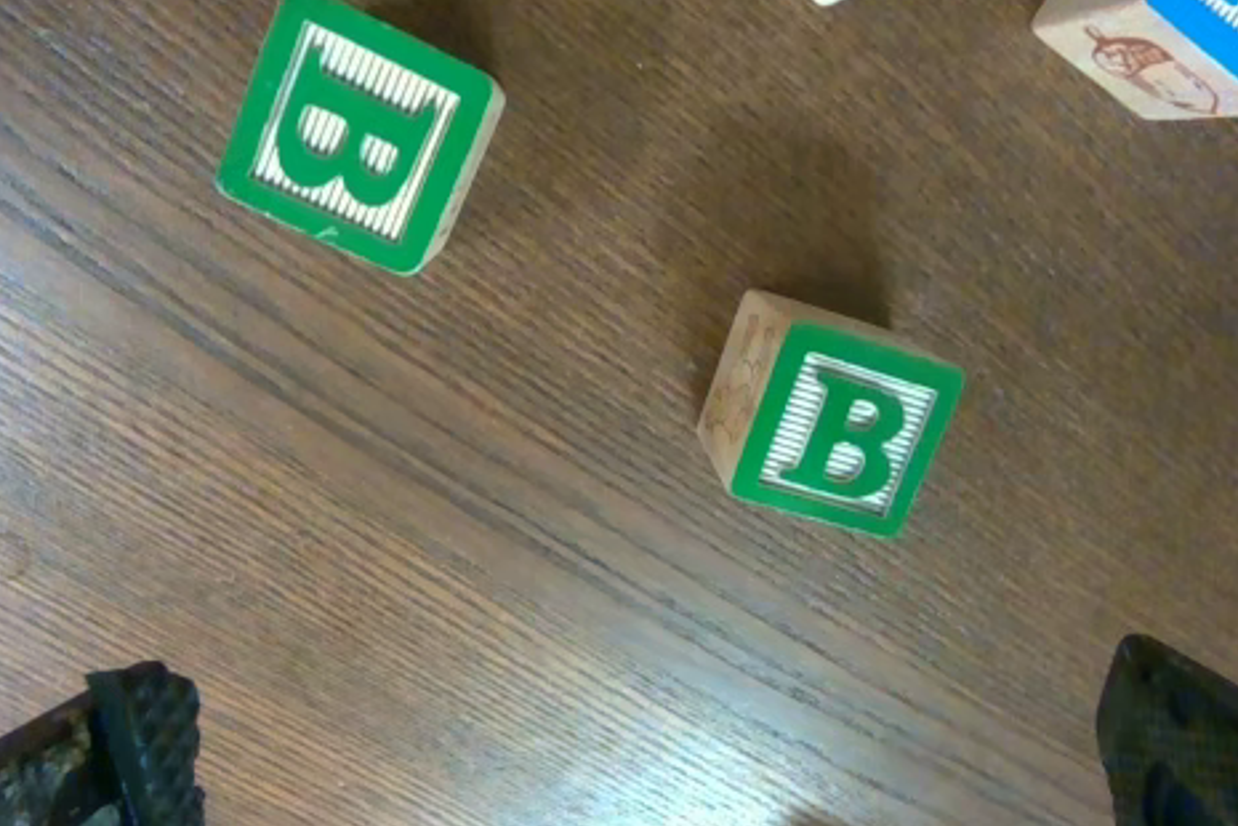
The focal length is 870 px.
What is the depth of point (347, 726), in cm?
17.7
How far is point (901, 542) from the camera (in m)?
0.175
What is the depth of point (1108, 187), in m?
0.158
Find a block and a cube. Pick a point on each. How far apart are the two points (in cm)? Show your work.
Block: at (368, 110), depth ≈ 11.7 cm
Cube: at (1202, 11), depth ≈ 12.1 cm
Offset in the image plane ≈ 11.8 cm
Depth offset = 12.1 − 11.7 = 0.4 cm
Distance = √(offset in the image plane² + depth offset²) = √(11.8² + 0.4²) = 11.8 cm
